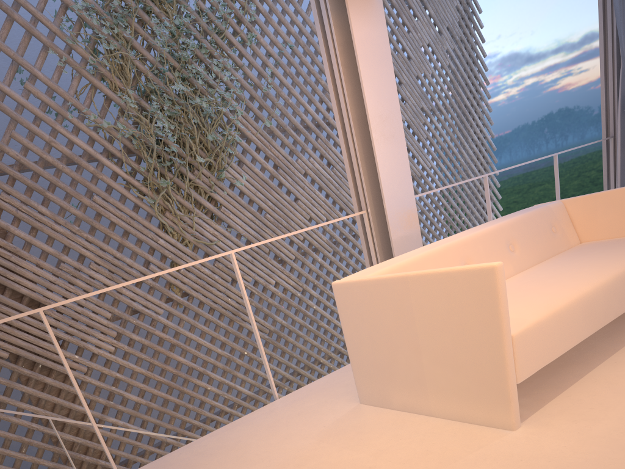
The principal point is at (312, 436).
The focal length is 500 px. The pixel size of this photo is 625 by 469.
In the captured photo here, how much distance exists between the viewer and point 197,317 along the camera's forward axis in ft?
10.1

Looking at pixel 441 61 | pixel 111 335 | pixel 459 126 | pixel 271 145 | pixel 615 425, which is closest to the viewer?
pixel 615 425

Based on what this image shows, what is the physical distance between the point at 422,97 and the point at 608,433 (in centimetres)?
423

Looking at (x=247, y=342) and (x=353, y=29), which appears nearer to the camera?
(x=353, y=29)

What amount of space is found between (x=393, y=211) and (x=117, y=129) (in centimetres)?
177

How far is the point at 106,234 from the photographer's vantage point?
261cm

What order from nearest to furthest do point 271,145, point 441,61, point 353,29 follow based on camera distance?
point 353,29, point 271,145, point 441,61

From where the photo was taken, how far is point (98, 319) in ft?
8.60

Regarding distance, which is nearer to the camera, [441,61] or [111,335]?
[111,335]

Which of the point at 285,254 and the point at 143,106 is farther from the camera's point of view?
the point at 285,254

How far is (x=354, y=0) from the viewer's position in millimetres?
1502

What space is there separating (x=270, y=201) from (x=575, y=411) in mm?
2776

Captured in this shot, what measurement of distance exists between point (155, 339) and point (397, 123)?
10.2ft

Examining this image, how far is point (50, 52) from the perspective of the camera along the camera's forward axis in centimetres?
232

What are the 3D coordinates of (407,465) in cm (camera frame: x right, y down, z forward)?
(20, 6, 105)

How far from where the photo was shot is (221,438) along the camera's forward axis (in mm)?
1489

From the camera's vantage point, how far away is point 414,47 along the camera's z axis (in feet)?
13.1

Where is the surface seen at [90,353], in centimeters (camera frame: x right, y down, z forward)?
(-177, -66, 402)

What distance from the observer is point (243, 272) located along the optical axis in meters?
3.19

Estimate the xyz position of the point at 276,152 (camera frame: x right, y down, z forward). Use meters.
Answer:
(-0.23, -1.83, 3.24)

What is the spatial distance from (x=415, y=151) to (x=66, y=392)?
3.39 metres

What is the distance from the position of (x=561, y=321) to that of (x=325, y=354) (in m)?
2.81

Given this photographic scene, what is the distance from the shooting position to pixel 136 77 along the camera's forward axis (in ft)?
8.59
